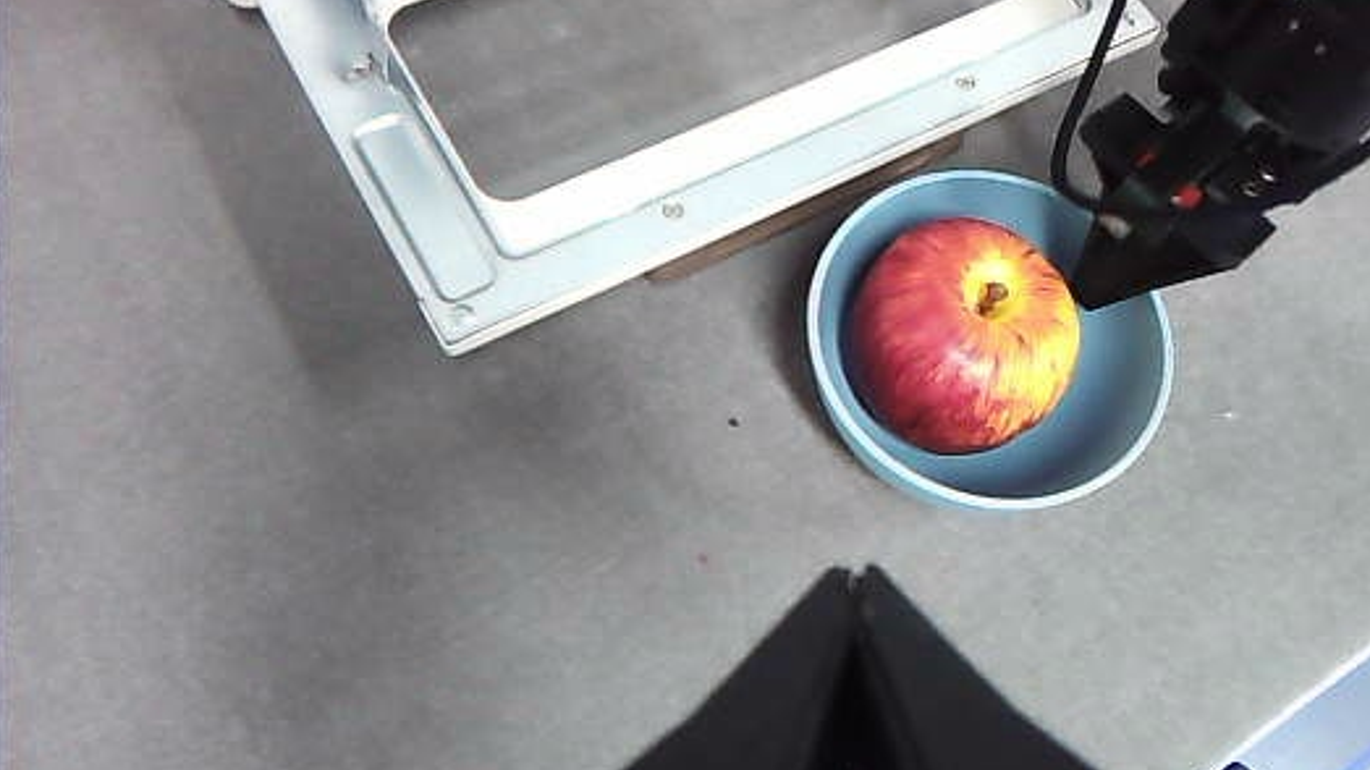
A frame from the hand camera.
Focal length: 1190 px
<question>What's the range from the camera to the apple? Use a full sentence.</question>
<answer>The camera depth at the apple is 36.6 cm.</answer>
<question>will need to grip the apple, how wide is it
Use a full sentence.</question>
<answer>From the image, the width of the apple is estimated at 7.2 cm.</answer>
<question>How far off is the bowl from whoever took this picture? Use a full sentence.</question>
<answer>Measured from the camera, the bowl is 39.2 cm away.</answer>
